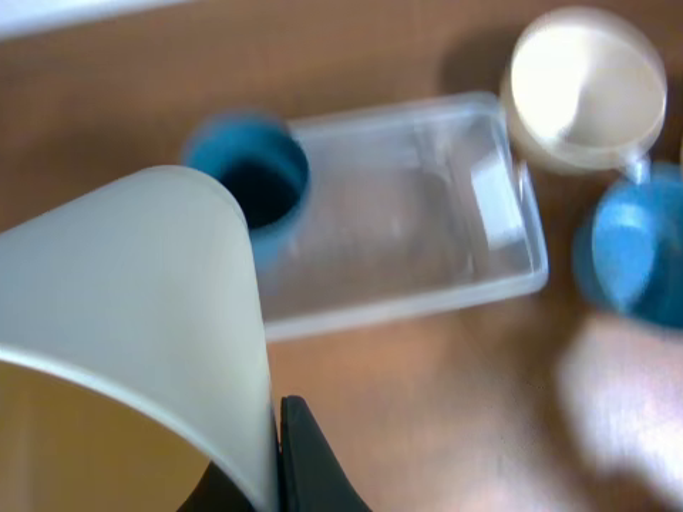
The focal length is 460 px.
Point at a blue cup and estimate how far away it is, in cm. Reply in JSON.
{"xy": [244, 150], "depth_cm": 36.4}
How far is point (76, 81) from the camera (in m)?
0.551
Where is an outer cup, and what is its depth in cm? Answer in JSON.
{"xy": [585, 78], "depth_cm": 55.9}
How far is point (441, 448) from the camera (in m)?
0.482
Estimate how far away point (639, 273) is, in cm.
52.4
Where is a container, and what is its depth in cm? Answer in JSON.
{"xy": [417, 241], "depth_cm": 52.4}
